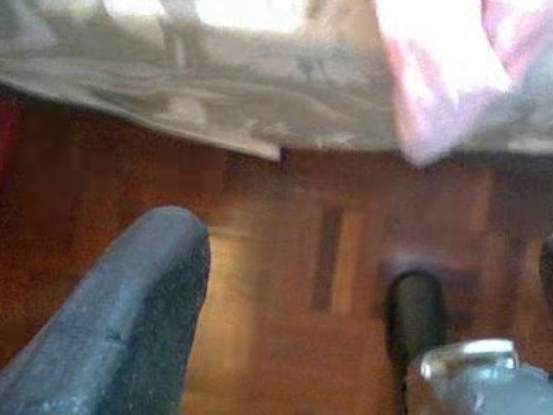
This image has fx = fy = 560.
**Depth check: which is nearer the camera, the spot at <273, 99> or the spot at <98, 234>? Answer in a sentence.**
The spot at <273, 99> is nearer.

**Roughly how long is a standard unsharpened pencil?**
A standard unsharpened pencil is about 19 centimetres long.

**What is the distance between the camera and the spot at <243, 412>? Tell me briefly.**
Close to 27.1 in.

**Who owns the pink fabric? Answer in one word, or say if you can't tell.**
Unknown

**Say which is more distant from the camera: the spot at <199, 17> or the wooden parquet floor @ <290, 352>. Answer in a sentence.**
It would be the wooden parquet floor @ <290, 352>.

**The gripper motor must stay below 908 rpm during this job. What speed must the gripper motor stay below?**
The gripper motor must stay below 908 rpm.

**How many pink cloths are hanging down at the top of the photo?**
There is one pink cloth hanging down.

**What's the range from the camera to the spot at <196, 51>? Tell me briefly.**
Looks like 11.6 in.

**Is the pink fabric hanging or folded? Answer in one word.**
Hanging

